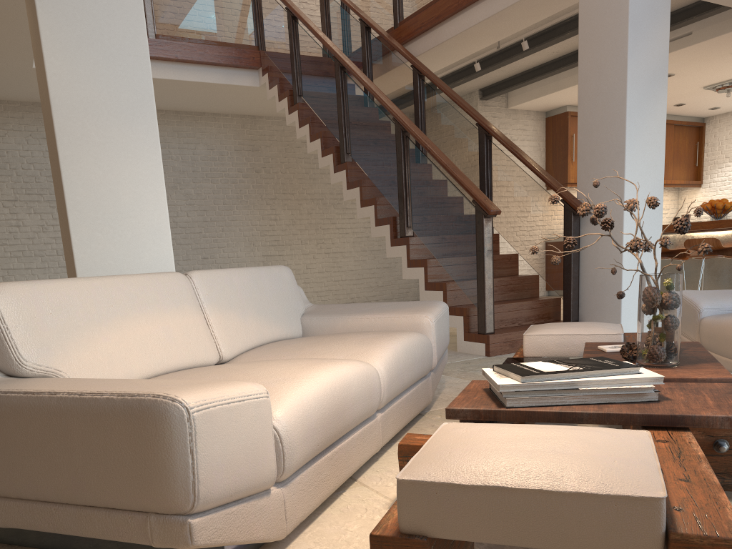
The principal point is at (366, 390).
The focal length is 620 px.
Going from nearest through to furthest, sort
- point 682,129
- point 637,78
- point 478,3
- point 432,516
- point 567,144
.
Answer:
point 432,516, point 637,78, point 478,3, point 567,144, point 682,129

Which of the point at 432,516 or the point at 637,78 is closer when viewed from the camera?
the point at 432,516

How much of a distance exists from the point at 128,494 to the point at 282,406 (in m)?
0.47

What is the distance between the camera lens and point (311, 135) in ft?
21.4

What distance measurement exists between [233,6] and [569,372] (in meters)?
7.48

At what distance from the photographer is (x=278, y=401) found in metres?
1.64

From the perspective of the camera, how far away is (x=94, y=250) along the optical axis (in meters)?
2.87

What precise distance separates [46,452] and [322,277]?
8.71 m

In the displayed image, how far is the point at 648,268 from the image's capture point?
4.80m

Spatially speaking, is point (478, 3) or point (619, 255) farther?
point (478, 3)

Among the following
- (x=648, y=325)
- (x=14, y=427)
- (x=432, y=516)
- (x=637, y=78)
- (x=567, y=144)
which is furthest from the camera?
(x=567, y=144)

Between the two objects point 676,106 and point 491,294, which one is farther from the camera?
point 676,106

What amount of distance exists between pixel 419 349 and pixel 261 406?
1.37 meters

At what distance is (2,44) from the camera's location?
18.6 ft

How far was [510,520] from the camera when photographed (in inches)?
37.7

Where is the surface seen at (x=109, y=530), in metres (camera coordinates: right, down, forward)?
(-0.54, 0.30, 1.33)

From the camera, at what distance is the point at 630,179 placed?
14.9 ft

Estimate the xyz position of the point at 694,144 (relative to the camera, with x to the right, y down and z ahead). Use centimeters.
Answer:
(572, -428, 1084)

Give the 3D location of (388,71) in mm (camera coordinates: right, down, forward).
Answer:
(245, -3470, 6767)

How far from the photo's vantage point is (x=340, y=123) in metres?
5.99

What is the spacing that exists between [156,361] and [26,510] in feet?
2.73

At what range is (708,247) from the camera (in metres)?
1.68

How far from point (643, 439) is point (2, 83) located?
798 cm
